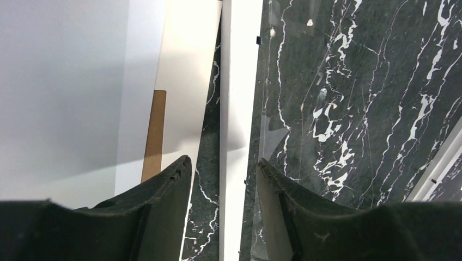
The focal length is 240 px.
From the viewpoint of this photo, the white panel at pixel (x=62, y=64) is 4.2 inches away.
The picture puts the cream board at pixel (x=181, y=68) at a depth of 5.0 inches.
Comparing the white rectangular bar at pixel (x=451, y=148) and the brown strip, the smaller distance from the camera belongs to the brown strip.
